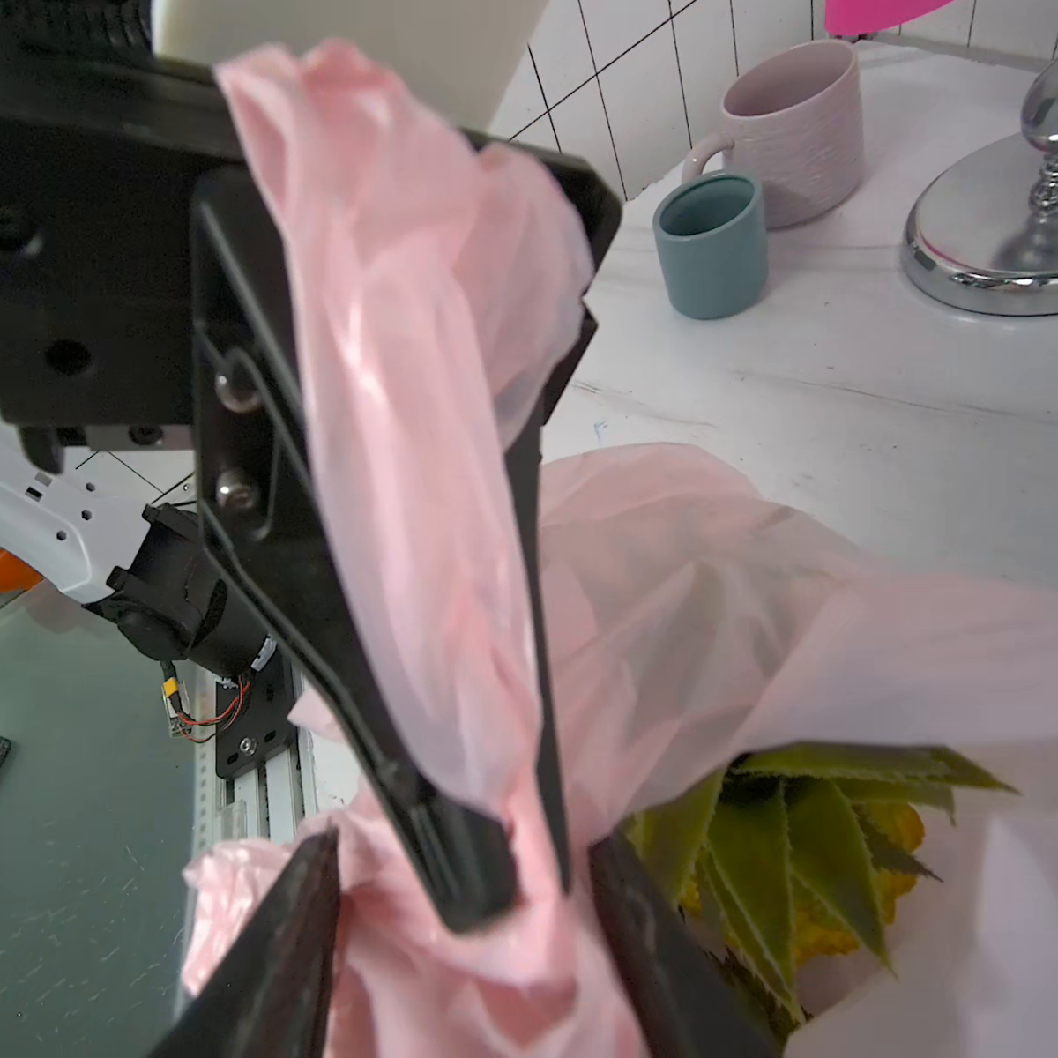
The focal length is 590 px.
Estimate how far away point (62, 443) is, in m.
0.110
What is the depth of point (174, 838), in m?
0.441
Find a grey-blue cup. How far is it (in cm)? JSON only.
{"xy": [711, 214], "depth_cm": 45.3}
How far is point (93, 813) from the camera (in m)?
0.495
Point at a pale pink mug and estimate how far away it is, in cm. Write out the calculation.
Position in the image: (787, 137)
Endpoints: (727, 92), (863, 164)
Span in the image = √((863 - 727)² + (164 - 92)²) = 154 px
Real span ≈ 11.7 cm
Distance = focal length × real span / span in the image = 590 × 11.7 / 154 = 44.8 cm
